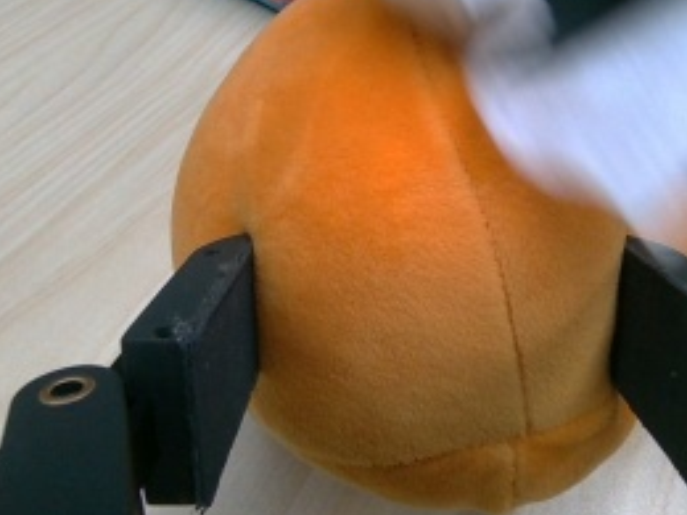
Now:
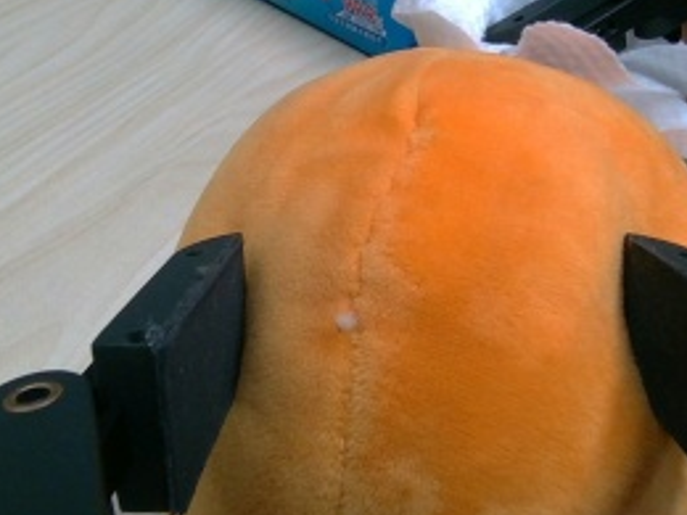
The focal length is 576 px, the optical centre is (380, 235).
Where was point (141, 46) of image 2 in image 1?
[147, 70]
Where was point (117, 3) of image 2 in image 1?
[127, 26]
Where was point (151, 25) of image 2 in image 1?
[158, 46]
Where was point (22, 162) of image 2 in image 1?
[30, 202]
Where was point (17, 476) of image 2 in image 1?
on the gripper
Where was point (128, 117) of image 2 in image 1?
[130, 148]
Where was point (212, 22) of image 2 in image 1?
[218, 38]
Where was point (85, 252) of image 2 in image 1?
[84, 293]
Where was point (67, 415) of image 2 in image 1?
on the gripper
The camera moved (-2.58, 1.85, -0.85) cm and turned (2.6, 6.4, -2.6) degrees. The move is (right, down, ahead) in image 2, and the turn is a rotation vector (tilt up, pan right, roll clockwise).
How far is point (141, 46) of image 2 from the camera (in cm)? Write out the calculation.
In image 1: (147, 70)
Lens distortion: small
Without the rotation = (147, 70) rotated by (-2.6, -6.4, 2.6) degrees = (80, 78)
Shift in x = 80 - 141 = -61 px
Pixels from centre = 80 - 380 = -300 px
Depth = (focal length · move right - pixels from centre · move ahead) / shift = (576 · (-2.58) - (-300) · (-0.85)) / (-61) = (-1486.08 - 255) / (-61) = -1741.08 / (-61) = 28.5 cm
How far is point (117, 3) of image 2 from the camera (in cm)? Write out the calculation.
In image 1: (127, 26)
Lens distortion: small
Without the rotation = (127, 26) rotated by (-2.6, -6.4, 2.6) degrees = (61, 31)
Shift in x = 61 - 117 = -56 px
Pixels from centre = 61 - 380 = -319 px
Depth = (focal length · move right - pixels from centre · move ahead) / shift = (576 · (-2.58) - (-319) · (-0.85)) / (-56) = (-1486.08 - 271.15) / (-56) = -1757.23 / (-56) = 31.4 cm
